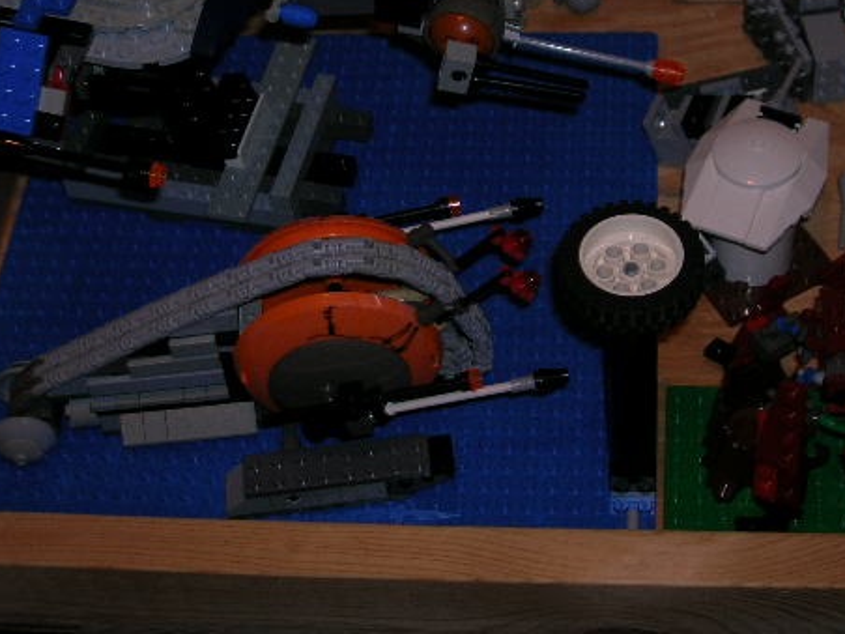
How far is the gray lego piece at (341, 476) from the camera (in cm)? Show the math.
Edges: (225, 490), (454, 460)
Physical size ≈ 8.0 cm
Apparent size = √((454 − 225)² + (490 − 460)²) = 231 px
Focal length ≈ 1730 px
Distance from the camera = focal length × physical size ÷ apparent size = 1730 × 8.0 ÷ 231 = 59.9 cm
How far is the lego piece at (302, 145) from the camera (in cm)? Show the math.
Edges: (327, 75), (280, 200)
Physical size ≈ 5.3 cm
Apparent size = √((327 − 280)² + (200 − 75)²) = 134 px
Distance from the camera = focal length × physical size ÷ apparent size = 1730 × 5.3 ÷ 134 = 68.4 cm
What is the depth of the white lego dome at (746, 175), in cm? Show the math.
Edges: (777, 108), (732, 242)
Physical size ≈ 5.1 cm
Apparent size = √((777 − 732)² + (242 − 108)²) = 141 px
Distance from the camera = focal length × physical size ÷ apparent size = 1730 × 5.1 ÷ 141 = 62.6 cm
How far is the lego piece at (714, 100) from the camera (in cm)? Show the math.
Edges: (659, 162), (787, 67)
Physical size ≈ 6.4 cm
Apparent size = √((787 − 659)² + (162 − 67)²) = 159 px
Distance from the camera = focal length × physical size ÷ apparent size = 1730 × 6.4 ÷ 159 = 69.6 cm
